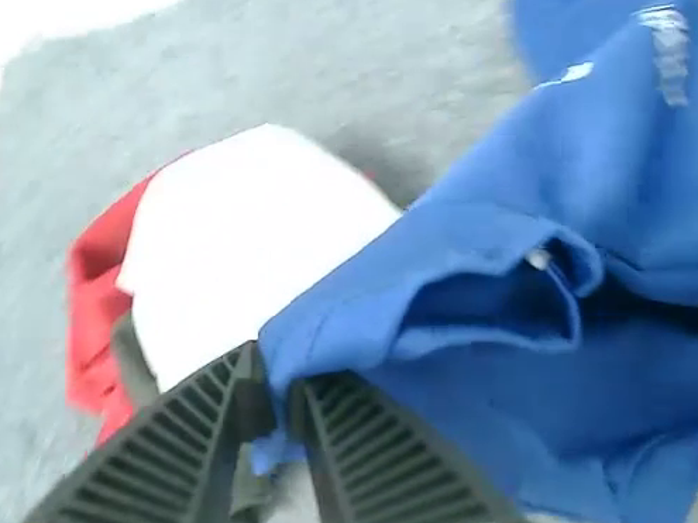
Operator: What's the depth of the white shirt at (244, 240) in this frame, in inches? Just the number.
Robot: 11.4
Operator: Of the two, the red shirt at (96, 313) and the surface at (384, 439), which is closest to the camera?
Robot: surface at (384, 439)
Operator: How much distance lies between the white shirt at (244, 240) and the surface at (136, 406), point to point, in inches? Just the number.
Robot: 4.2
